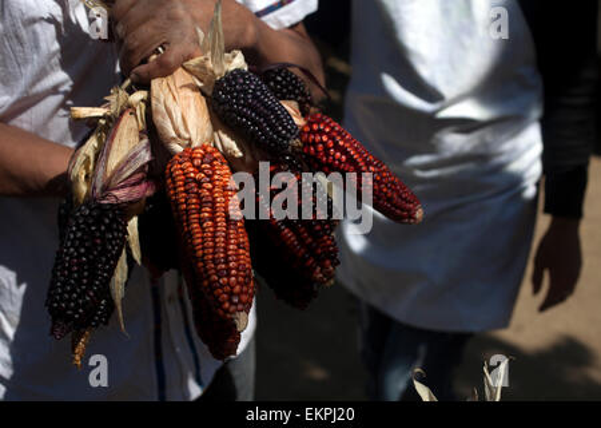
Q: What is the distance between the camera and the dark purple corn cob at (x=86, y=268) in centimetres?
A: Approx. 83.7 centimetres.
Q: wondering how long the dark purple corn cob at (x=86, y=268) is
I need it in centimetres.
A: Approx. 12.1 centimetres.
Q: How far does the corn cob at (x=211, y=245) sit from the dark purple corn cob at (x=86, y=268) in centimetres?
A: Approx. 11.9 centimetres.
